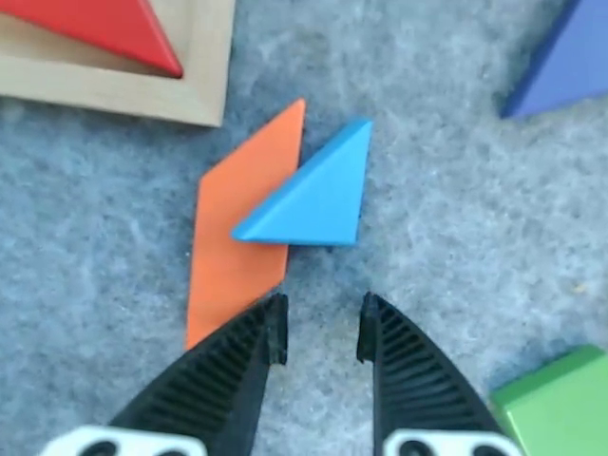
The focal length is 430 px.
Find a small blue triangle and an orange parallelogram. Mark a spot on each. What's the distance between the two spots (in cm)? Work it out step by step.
Small blue triangle: at (315, 195), depth ~ 10.6 cm
Orange parallelogram: at (224, 261), depth ~ 11.5 cm
Difference across the image ~ 3.0 cm
Depth difference = 11.5 - 10.6 = 0.9 cm
Distance = sqrt(difference across the image**2 + depth difference**2) = sqrt(3.0**2 + 0.9**2) = 3.1 cm
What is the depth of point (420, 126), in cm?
11.9
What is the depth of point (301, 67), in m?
0.12
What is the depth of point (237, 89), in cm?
11.6
